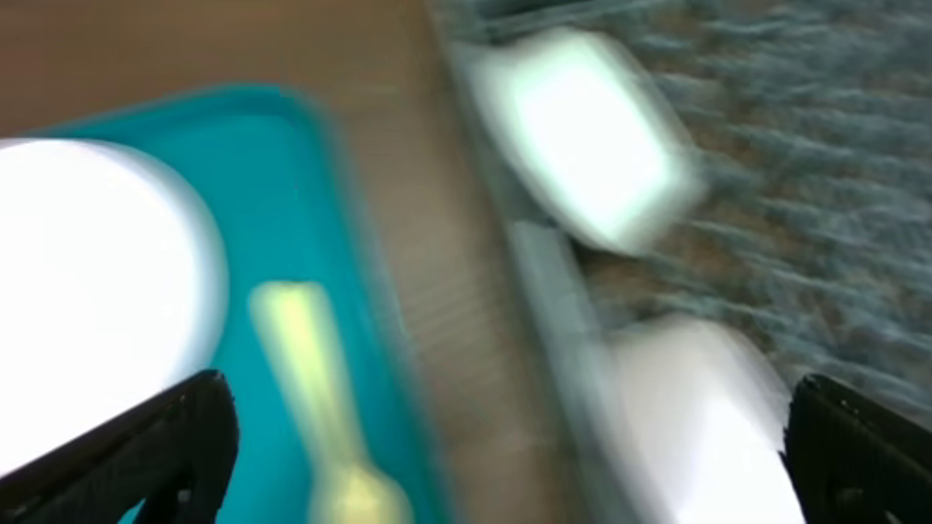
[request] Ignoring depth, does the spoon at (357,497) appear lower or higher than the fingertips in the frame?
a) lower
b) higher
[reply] a
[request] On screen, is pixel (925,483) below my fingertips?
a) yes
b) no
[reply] a
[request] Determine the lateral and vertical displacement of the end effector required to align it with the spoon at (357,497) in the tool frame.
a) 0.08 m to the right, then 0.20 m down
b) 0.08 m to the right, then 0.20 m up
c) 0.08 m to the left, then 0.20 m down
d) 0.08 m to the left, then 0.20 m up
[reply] c
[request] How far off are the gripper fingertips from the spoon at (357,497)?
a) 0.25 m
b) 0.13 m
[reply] a
